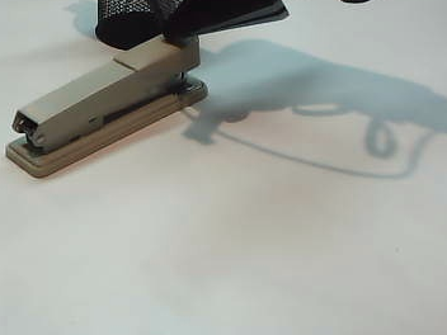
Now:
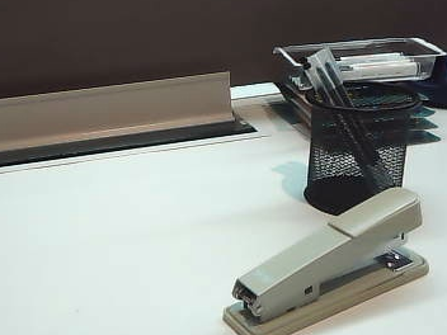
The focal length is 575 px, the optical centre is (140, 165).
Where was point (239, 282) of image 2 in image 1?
[20, 113]
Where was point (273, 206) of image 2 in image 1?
[65, 44]
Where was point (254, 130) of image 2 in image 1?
out of view
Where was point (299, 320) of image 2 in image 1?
[83, 148]
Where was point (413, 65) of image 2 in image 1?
out of view
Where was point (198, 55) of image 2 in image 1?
out of view
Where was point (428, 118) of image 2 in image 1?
out of view
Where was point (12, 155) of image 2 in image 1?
out of view
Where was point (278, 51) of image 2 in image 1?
out of view
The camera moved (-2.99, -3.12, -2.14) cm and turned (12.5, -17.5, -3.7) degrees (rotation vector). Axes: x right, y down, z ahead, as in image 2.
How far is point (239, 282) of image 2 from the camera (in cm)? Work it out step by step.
In image 1: (20, 113)
Lens distortion: small
With the camera's turn undone = (20, 113) rotated by (-12.5, 17.5, 3.7) degrees = (197, 238)
Shift in y = 238 − 282 = -44 px
Pixels from centre = 238 − 165 = 73 px
Depth = (focal length × move down − pixels from centre × move ahead) ÷ shift = (575 × (-3.12) − 73 × (-2.14)) ÷ (-44) = (-1794 − (-156.22)) ÷ (-44) = -1637.78 ÷ (-44) = 37.2 cm
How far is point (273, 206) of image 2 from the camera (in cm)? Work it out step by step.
In image 1: (65, 44)
Lens distortion: small
With the camera's turn undone = (65, 44) rotated by (-12.5, 17.5, 3.7) degrees = (246, 173)
Shift in y = 173 − 206 = -33 px
Pixels from centre = 173 − 165 = 8 px
Depth = (focal length × move down − pixels from centre × move ahead) ÷ shift = (575 × (-3.12) − 8 × (-2.14)) ÷ (-33) = (-1794 − (-17.12)) ÷ (-33) = -1776.88 ÷ (-33) = 53.8 cm
